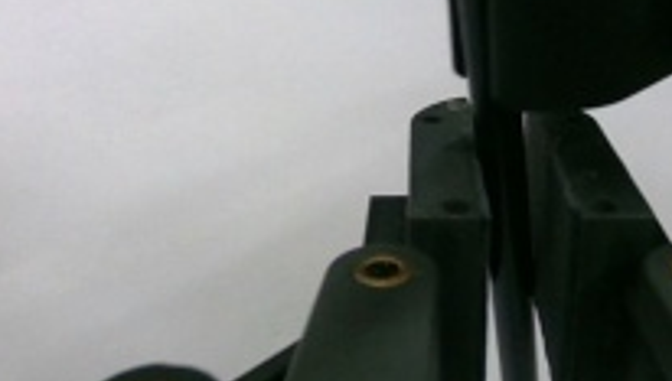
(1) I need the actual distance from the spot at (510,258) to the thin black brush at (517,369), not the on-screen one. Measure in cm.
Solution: 1.8 centimeters
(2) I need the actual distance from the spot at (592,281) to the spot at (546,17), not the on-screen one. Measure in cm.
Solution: 3.0 centimeters
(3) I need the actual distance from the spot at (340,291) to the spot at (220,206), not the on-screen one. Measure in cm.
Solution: 20.9 centimeters
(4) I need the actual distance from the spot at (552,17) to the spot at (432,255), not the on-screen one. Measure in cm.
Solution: 2.9 centimeters
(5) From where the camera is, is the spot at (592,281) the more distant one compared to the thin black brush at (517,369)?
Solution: No
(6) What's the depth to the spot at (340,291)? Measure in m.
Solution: 0.070 meters
